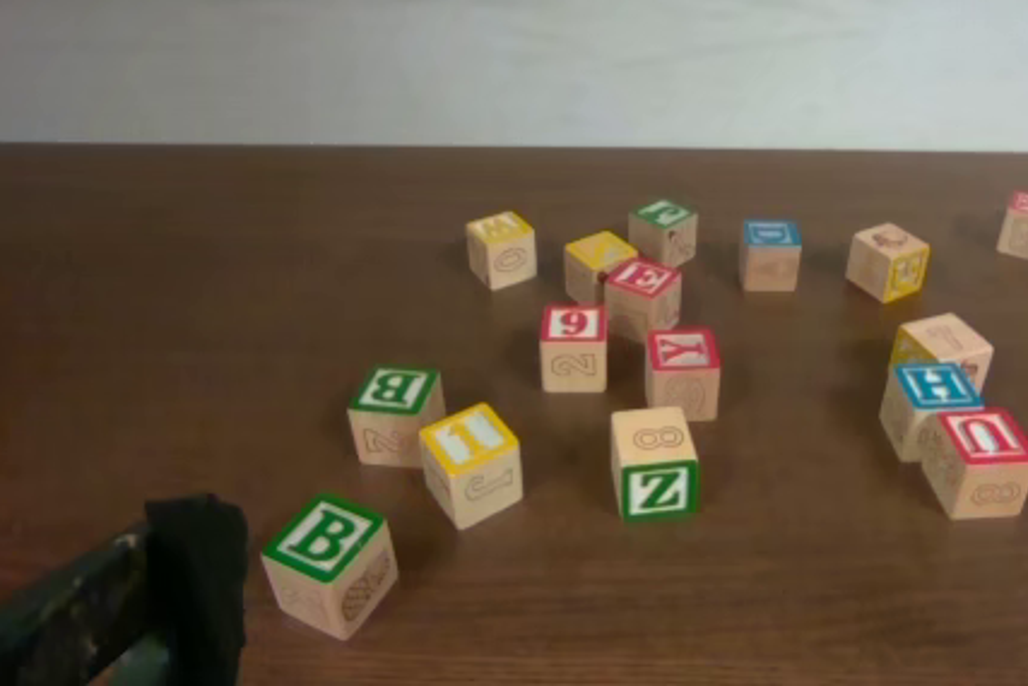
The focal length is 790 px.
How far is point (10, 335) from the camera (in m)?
0.408
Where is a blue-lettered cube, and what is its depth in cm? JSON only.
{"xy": [930, 388], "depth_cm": 33.0}
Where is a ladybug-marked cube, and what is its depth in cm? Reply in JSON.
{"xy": [331, 566], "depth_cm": 25.1}
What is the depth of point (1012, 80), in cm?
59.6
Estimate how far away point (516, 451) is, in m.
0.301
